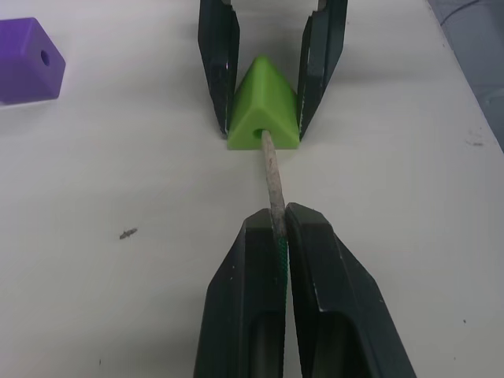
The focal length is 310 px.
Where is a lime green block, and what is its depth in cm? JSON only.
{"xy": [264, 98], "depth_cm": 12.1}
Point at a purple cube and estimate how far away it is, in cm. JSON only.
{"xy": [32, 63], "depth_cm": 14.7}
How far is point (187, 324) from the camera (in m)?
0.101
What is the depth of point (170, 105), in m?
0.148
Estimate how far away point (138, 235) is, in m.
0.118
